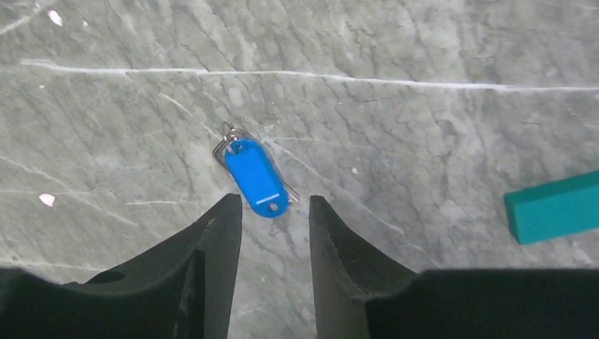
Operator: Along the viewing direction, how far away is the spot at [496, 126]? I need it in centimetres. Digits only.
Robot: 20.3
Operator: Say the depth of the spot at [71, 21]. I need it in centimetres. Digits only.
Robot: 19.5
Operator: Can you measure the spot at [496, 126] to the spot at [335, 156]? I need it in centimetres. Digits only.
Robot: 8.2
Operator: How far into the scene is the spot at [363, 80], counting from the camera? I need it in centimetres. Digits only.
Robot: 19.8
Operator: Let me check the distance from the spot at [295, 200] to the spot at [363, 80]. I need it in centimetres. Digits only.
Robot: 7.6
